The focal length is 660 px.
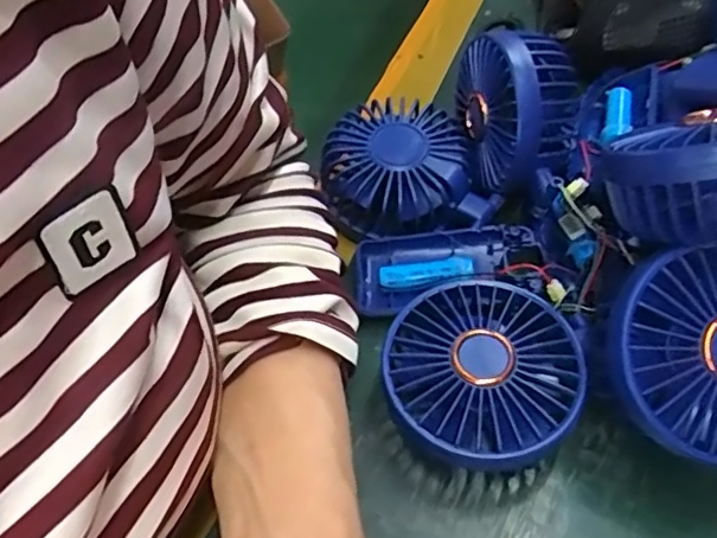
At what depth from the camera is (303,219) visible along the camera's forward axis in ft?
1.003

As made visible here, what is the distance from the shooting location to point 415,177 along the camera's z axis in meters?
0.358

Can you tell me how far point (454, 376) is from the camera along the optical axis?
28.4 centimetres

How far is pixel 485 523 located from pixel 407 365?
2.97 inches

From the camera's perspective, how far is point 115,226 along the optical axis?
178 millimetres

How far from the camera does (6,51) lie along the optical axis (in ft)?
0.491

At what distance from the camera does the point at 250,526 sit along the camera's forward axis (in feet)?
0.737

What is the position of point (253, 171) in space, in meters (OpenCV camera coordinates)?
(-0.046, -0.043, 0.290)

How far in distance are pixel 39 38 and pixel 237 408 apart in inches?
5.80

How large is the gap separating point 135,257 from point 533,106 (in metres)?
0.221

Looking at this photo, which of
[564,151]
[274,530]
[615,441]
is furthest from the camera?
[564,151]

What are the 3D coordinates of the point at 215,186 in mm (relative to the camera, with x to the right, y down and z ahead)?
(-60, -35, 280)

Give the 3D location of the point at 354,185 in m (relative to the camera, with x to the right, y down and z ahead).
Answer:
(-0.002, -0.045, 0.361)

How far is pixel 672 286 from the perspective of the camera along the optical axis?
0.257m

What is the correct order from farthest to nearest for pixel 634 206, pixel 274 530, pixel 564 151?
pixel 564 151 > pixel 634 206 > pixel 274 530

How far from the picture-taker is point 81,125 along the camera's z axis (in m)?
0.169

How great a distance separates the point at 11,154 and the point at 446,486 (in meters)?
0.226

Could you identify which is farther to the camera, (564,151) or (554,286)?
(564,151)

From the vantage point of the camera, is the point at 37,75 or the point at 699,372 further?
the point at 699,372

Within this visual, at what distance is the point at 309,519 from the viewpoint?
0.704ft

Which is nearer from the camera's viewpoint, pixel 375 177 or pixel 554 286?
pixel 554 286

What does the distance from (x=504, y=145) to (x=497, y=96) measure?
0.084ft
